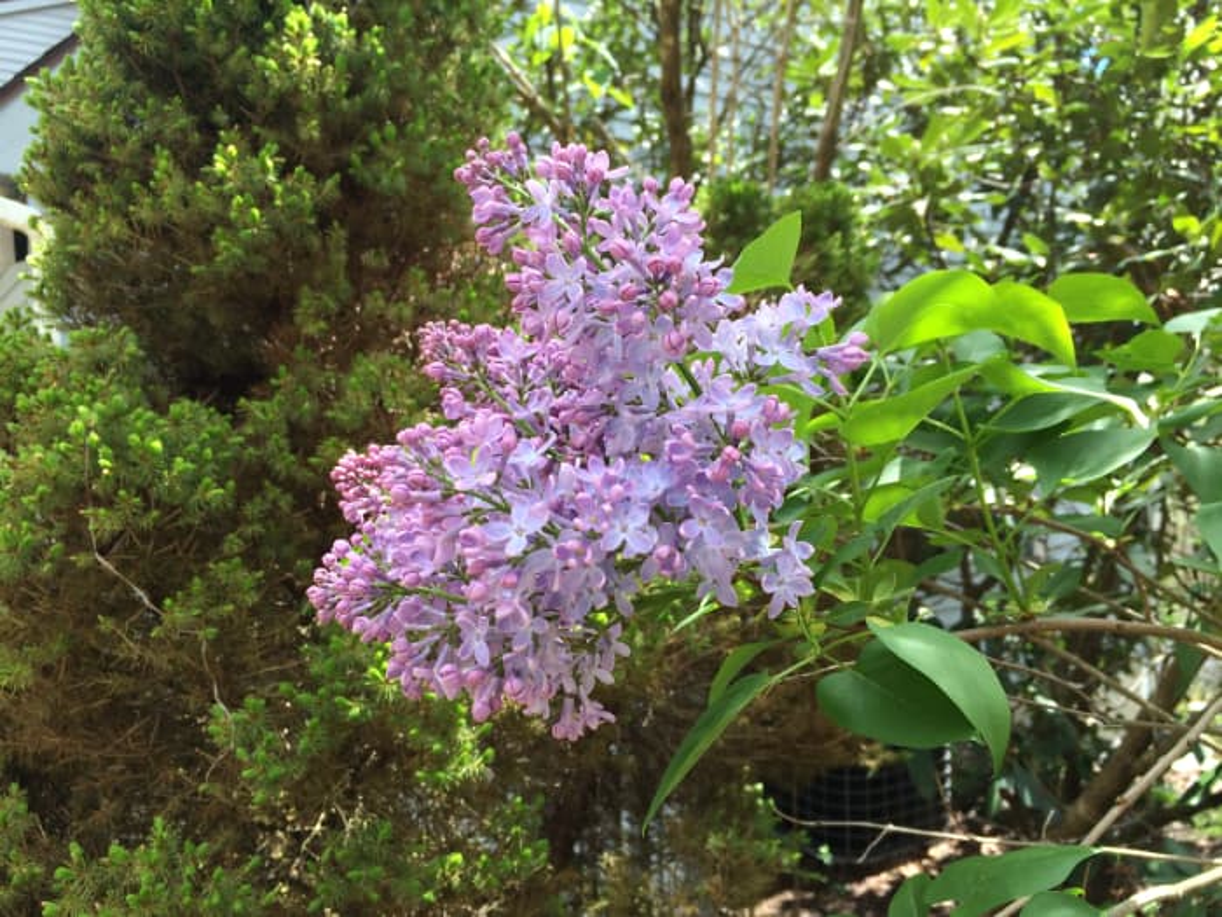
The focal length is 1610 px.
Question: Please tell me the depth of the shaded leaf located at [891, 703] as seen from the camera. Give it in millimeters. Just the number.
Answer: 530

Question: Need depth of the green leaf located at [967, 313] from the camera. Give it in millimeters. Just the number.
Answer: 560

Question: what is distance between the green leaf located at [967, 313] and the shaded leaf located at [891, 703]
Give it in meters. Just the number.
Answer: 0.138

